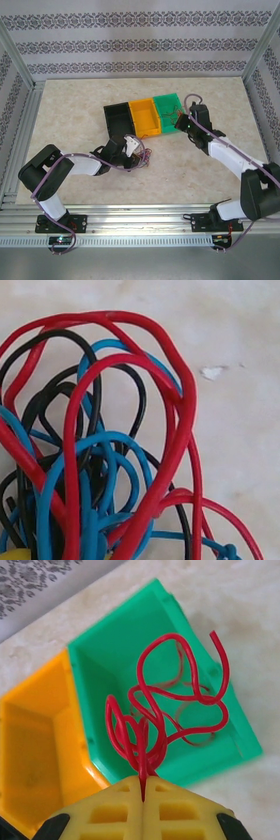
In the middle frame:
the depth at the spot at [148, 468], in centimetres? 11.3 centimetres.
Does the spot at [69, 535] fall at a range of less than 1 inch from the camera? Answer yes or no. No.
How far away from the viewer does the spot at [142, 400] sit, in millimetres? 126 millimetres.
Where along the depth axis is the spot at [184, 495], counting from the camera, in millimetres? 109 millimetres.
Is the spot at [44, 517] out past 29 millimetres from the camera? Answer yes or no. Yes.
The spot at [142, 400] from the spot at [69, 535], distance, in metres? 0.063 metres.
